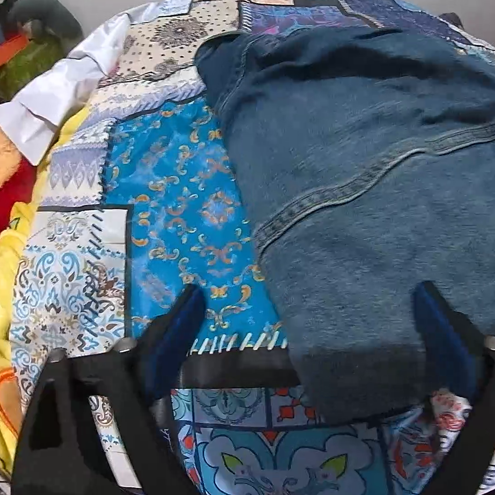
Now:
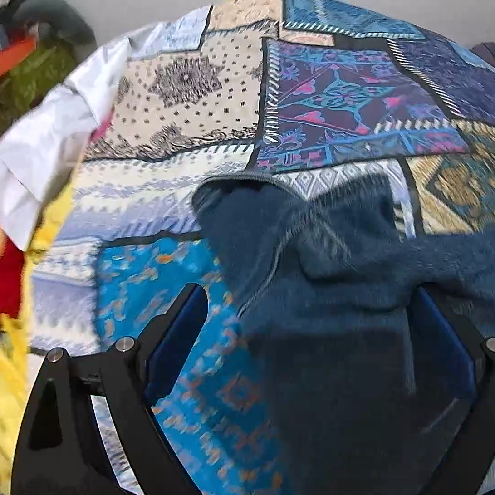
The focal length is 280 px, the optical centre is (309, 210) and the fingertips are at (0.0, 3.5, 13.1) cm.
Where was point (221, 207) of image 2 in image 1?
[214, 56]
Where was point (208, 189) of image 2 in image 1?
[204, 47]
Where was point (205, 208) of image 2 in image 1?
[202, 59]
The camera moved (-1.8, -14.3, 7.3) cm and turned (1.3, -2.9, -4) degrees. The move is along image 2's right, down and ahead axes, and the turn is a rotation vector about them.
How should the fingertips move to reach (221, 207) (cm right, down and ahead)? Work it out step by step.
Same point in image 1: (214, 56)
Lens distortion: too large to triangulate
Depth ~ 16.1 cm
Right of the camera ~ -5.3 cm
Down from the camera ~ -0.2 cm
Offset = (right, down, depth) - fingertips = (-5.3, -0.2, 16.1) - (0.0, 3.5, 13.1) = (-5.3, -3.7, 3.0) cm
Would closing now pinch that exact spot? no
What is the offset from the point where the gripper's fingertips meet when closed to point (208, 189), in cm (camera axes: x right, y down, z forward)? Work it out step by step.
Same point in image 1: (204, 47)
Lens distortion: too large to triangulate
Depth ~ 16.4 cm
Right of the camera ~ -6.2 cm
Down from the camera ~ -1.3 cm
Offset = (right, down, depth) - fingertips = (-6.2, -1.3, 16.4) - (0.0, 3.5, 13.1) = (-6.2, -4.8, 3.3) cm
Would closing now pinch that exact spot? no
